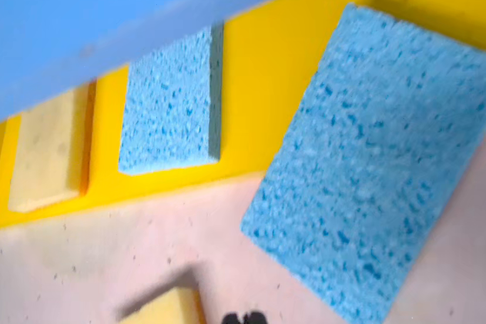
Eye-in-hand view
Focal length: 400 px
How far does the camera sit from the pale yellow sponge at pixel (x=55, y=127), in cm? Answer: 30.2 cm
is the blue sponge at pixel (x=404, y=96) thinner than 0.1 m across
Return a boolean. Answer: true
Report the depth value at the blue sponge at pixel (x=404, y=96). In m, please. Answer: 0.177 m
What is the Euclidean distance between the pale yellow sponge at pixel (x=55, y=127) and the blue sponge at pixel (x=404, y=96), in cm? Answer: 24.8 cm
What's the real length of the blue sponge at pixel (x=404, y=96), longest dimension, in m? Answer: 0.120 m
